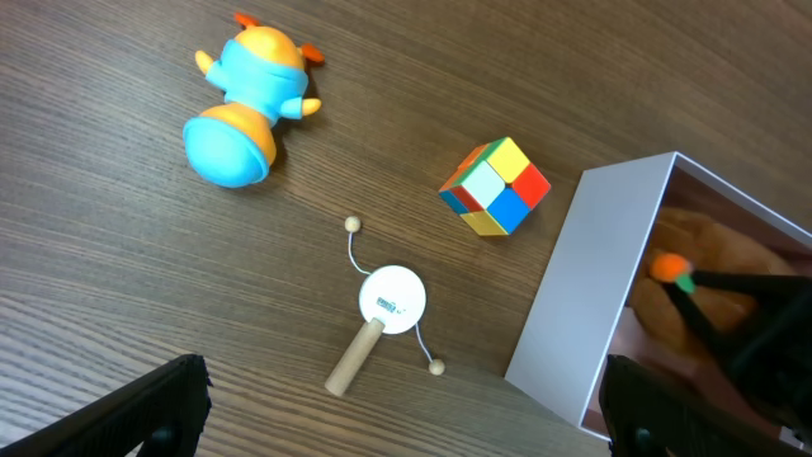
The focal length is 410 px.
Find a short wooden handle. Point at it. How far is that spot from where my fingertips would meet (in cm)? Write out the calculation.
Where the fingertips would meet: pixel (402, 374), depth: about 9.5 cm
Short wooden handle: pixel (362, 344), depth: about 29.2 cm
Forward = object depth - fingertip depth = 29.2 - 9.5 = 19.7 cm
Right of the fingertips: about -3.0 cm
Down from the fingertips: about 4.8 cm
Straight-line distance = sqrt(forward^2 + right^2 + down^2) = sqrt(19.7^2 + (-3.0)^2 + 4.8^2) = 20.5 cm
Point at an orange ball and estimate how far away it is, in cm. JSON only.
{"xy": [669, 265], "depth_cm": 28.8}
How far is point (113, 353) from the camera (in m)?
0.264
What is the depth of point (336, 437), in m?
0.300
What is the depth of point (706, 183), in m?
0.285
